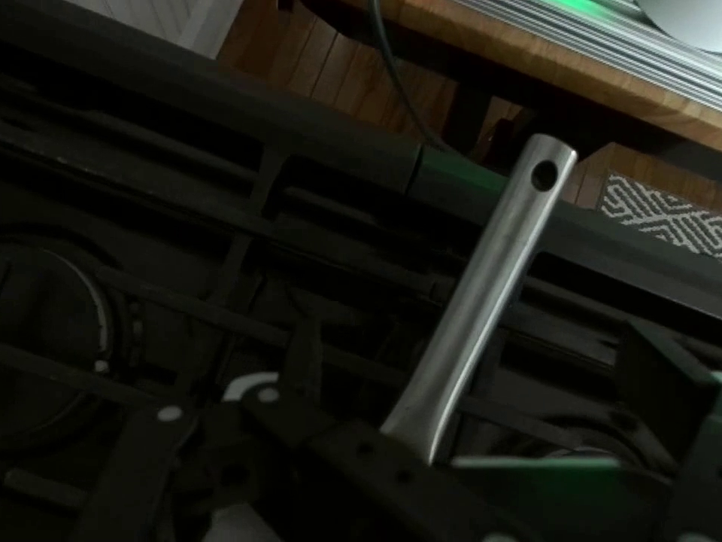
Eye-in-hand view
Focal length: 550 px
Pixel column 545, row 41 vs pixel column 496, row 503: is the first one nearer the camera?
No.
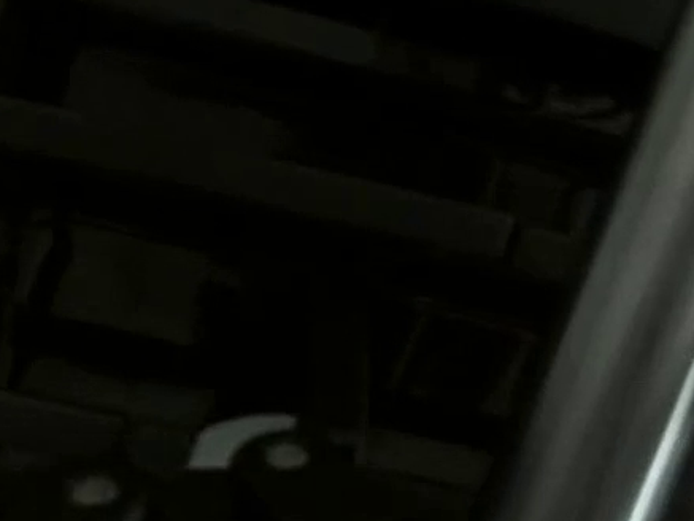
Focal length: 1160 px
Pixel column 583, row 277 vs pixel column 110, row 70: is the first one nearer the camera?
Yes.
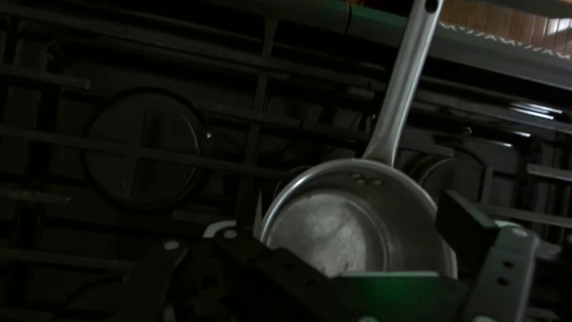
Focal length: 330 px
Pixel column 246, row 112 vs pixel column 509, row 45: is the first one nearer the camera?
Yes.
